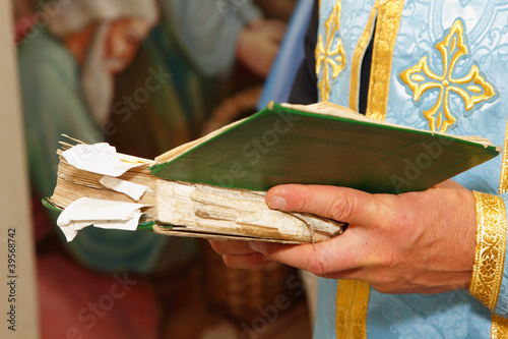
Prompt: Could you estimate how far the surface at x=321, y=129 is from the camera? Answer in cm.
Response: 50.5

Prompt: I need the actual distance from the green book cover @ x=324, y=155 to the surface at x=400, y=206, not the on-screen one. Answer in cm.
Response: 8.3

Prompt: How far is the green book cover @ x=324, y=155 from me, looking through this camera? Answer in cm.
Response: 53.8

Prompt: Report the depth value at the surface at x=400, y=206. Answer in cm.
Response: 57.5

Prompt: how far away is the surface at x=250, y=213 from the camera in this shot
Answer in cm.
Response: 56.3

